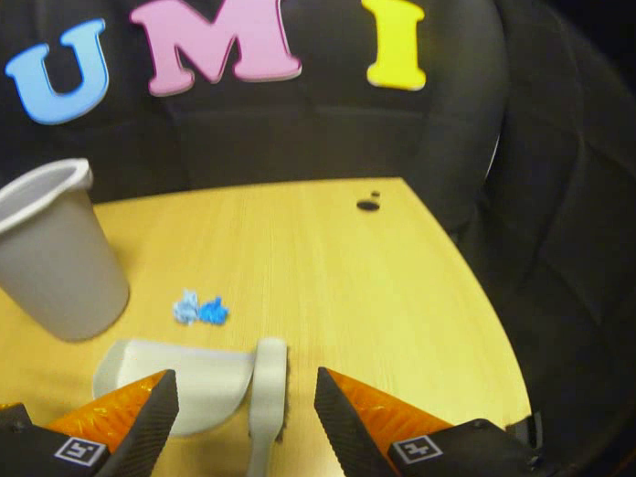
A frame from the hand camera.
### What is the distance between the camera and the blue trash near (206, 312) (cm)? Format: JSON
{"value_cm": 34.4}

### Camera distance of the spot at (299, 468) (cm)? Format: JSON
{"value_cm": 19.8}

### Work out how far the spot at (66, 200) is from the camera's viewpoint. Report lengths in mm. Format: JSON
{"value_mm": 210}

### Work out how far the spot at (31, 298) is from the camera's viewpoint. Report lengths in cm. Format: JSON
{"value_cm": 20.1}

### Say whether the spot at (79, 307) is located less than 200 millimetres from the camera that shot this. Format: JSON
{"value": false}

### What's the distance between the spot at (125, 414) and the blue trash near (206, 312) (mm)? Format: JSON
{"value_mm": 283}

